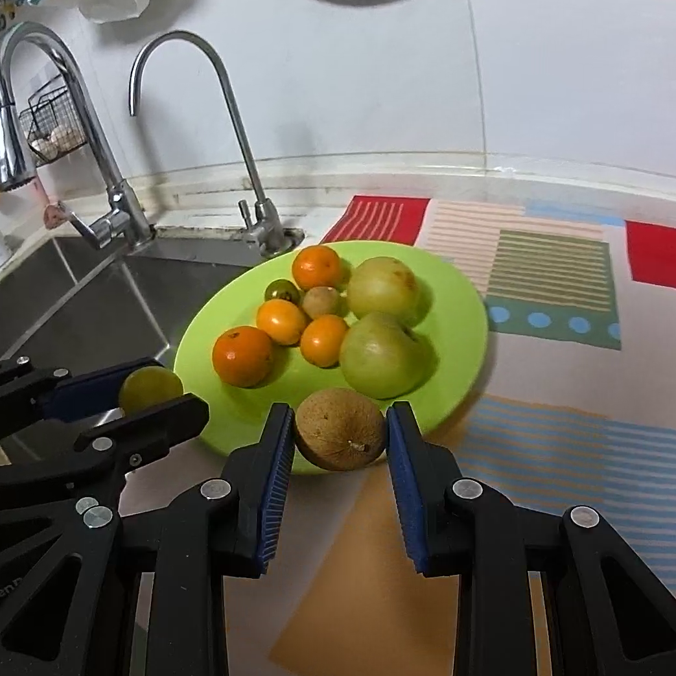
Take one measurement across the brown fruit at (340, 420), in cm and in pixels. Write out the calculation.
Actual span: about 2.5 cm
Endpoints: (340, 387), (340, 472)
Span in the image = 472 - 387 = 85 px
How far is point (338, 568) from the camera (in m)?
0.16
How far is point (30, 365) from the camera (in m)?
0.14
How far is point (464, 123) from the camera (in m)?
0.36
